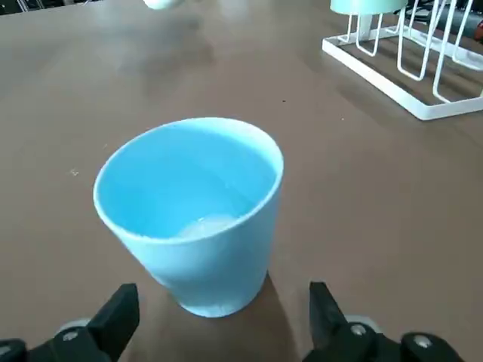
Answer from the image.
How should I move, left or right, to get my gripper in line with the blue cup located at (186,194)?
left

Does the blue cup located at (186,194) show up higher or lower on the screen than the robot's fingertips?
higher

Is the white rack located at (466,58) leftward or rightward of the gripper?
right

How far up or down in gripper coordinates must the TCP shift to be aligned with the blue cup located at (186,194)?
up: 47 millimetres

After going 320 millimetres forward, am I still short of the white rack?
no

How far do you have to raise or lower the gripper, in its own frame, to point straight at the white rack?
up: 178 millimetres

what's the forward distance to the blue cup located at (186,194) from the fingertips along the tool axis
14 millimetres

